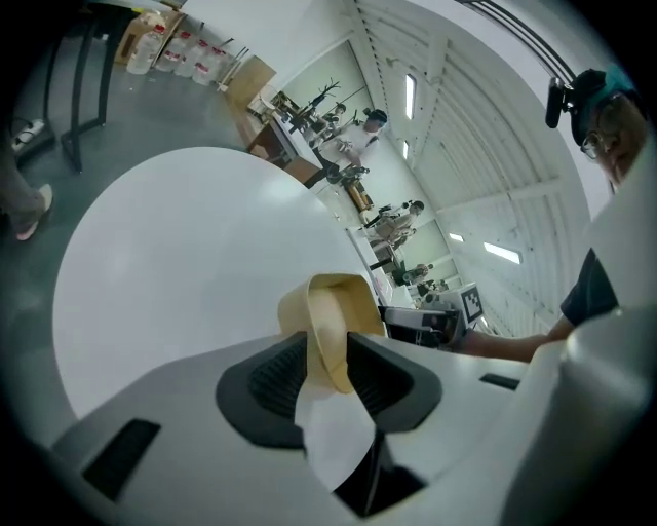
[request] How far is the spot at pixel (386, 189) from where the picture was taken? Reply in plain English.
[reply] About 486.0 cm.
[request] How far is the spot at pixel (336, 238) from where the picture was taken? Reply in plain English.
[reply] About 36.5 cm.
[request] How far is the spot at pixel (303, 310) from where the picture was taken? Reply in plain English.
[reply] About 12.6 cm.
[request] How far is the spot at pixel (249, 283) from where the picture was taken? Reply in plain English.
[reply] About 14.4 cm.
